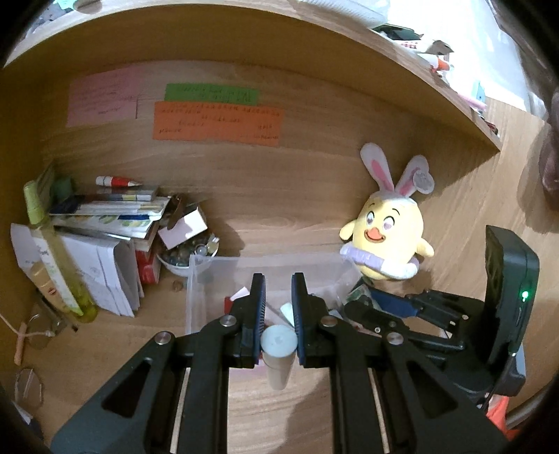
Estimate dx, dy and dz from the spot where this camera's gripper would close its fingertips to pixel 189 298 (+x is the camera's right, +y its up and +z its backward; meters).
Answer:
(-0.103, -0.049, -0.092)

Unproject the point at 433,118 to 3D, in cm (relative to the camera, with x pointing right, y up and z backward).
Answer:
(30.4, 21.1, -30.3)

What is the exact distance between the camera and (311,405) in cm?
19.6

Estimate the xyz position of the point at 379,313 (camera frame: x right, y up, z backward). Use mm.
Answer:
(81, -71, -150)

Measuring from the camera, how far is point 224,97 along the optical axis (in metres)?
0.277

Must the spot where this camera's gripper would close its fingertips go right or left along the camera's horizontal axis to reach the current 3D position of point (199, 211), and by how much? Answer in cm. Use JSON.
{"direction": "left", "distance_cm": 11.9}

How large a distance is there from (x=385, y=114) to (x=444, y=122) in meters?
0.128

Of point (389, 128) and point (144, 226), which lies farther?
point (389, 128)

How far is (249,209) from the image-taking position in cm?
39.8

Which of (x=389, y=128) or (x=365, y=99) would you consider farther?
(x=389, y=128)

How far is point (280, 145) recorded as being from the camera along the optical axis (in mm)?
349

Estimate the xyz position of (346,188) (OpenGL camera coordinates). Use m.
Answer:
(0.141, 0.078, -0.435)

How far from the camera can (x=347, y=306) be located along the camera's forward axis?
0.171 m

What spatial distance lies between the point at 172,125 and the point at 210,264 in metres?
0.221

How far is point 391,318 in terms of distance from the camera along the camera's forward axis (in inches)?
5.60

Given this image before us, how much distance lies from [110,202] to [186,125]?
0.164m

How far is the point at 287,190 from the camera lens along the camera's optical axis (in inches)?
15.74

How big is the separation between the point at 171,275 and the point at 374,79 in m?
0.432

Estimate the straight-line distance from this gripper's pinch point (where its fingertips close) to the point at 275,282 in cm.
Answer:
22.6

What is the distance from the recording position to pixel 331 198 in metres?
0.439

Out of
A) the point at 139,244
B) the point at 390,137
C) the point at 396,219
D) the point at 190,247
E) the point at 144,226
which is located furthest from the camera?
the point at 390,137

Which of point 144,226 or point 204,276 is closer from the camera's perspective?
point 144,226

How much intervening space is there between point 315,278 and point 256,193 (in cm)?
18.5

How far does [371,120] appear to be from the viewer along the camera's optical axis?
1.174ft

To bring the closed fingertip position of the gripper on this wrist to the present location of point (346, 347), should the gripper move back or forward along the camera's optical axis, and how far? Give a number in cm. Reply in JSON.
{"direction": "back", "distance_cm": 6.8}

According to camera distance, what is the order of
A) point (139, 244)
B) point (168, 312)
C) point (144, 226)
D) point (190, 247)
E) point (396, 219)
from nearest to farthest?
point (144, 226) → point (139, 244) → point (168, 312) → point (190, 247) → point (396, 219)

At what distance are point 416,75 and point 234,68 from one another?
25.1 centimetres
